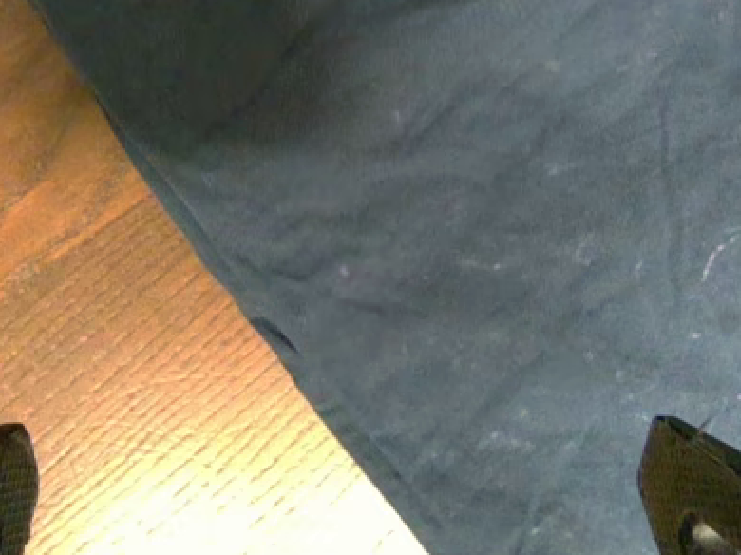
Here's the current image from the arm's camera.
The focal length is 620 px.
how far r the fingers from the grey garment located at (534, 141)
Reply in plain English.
Distance from the fingertips to the grey garment located at (534, 141): 6.0 inches.
